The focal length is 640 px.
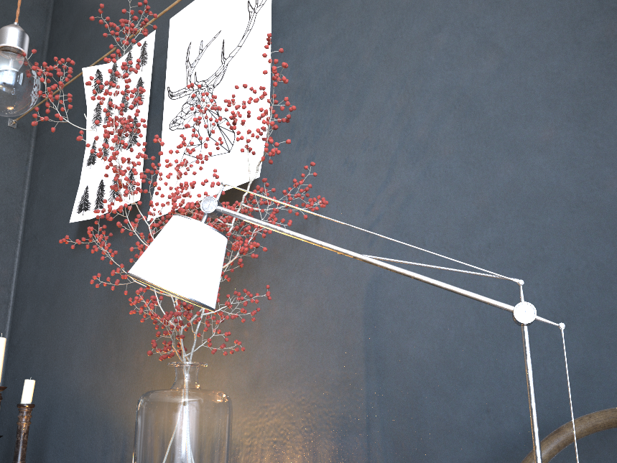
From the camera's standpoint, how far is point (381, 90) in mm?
1355

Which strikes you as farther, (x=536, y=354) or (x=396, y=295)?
(x=396, y=295)

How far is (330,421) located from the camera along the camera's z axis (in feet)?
4.13

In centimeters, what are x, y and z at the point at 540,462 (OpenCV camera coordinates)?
(23, 23, 63)

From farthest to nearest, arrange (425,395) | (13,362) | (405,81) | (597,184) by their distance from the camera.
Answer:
(13,362), (405,81), (425,395), (597,184)

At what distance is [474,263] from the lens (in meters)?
1.11

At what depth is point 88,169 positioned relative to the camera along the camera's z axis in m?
2.09

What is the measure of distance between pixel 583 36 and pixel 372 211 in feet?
1.61

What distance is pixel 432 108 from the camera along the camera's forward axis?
4.09 ft

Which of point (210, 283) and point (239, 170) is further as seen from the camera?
point (239, 170)

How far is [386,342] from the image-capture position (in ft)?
3.95

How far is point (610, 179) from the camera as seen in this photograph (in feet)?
3.19

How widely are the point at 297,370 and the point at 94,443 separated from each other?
0.88m

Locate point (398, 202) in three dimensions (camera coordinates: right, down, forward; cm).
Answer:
(18, -6, 126)

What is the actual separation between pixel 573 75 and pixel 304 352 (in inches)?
29.2

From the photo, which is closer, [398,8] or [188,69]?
[398,8]

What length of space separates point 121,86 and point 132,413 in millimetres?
1021

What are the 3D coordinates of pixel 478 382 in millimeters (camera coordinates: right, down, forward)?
(281, 251, 1055)

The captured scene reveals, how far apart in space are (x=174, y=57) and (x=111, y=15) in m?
0.81

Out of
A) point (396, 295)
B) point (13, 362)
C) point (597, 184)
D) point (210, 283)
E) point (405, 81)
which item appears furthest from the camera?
point (13, 362)

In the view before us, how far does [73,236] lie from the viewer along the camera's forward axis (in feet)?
7.52

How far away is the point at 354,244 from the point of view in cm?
132

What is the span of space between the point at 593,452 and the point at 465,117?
608mm
